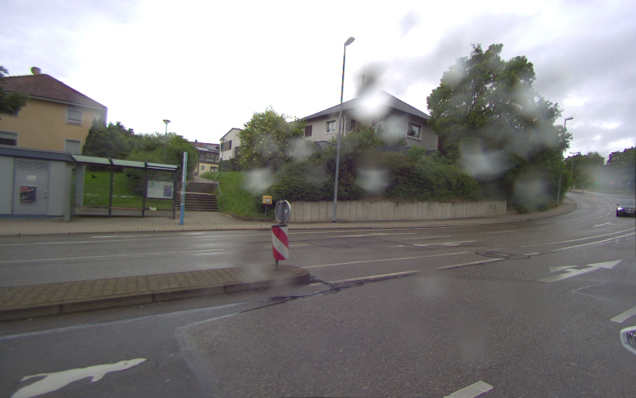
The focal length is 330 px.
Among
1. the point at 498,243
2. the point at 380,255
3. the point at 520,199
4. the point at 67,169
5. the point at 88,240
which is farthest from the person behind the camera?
the point at 520,199

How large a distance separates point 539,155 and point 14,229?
115 feet

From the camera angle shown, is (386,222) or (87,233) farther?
(386,222)

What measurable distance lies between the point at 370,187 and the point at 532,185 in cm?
2375

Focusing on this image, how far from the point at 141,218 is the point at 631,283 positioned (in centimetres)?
1752

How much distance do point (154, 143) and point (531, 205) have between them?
36165mm

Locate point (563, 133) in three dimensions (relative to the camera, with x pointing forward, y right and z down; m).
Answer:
(28.34, 21.15, -5.65)

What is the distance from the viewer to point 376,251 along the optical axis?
923 centimetres

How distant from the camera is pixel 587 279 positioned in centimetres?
641

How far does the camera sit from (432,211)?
77.4 ft

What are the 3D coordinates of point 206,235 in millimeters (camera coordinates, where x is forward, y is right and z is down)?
(11738, -4082, 1184)

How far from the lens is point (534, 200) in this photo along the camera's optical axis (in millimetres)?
32729

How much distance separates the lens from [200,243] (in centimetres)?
992

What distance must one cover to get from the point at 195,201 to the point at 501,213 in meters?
24.1

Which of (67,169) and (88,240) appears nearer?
(88,240)

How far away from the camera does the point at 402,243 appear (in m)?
10.9

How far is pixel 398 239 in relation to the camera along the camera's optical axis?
11.8m

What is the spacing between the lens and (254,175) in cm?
2586

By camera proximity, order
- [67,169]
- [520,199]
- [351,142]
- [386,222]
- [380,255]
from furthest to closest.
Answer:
[520,199] → [351,142] → [386,222] → [67,169] → [380,255]

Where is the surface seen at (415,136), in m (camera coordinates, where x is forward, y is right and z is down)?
(34.12, 9.93, -6.55)

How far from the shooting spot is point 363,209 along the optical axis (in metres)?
20.8

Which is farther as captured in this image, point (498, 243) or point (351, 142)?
point (351, 142)

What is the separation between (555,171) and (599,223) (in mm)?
22695
